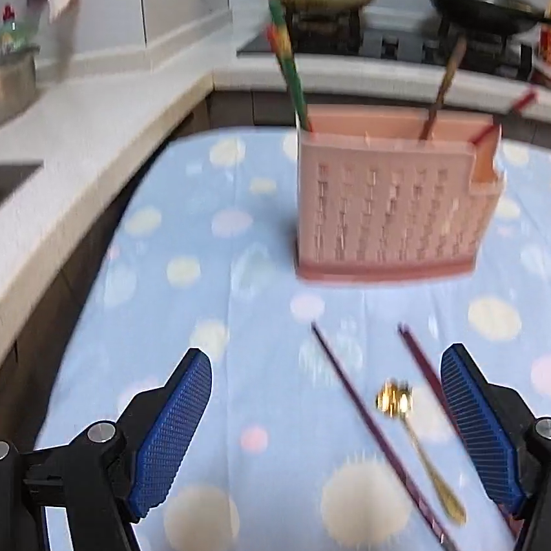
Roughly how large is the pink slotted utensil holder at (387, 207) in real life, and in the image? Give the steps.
Physical size ≈ 16.1 cm
Edges: (399, 282), (401, 108)
Size in the image = √((401 - 399)² + (282 - 108)²) = 174 px
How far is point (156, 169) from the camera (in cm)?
50.8
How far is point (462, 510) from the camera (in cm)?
21.1
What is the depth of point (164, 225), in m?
0.417
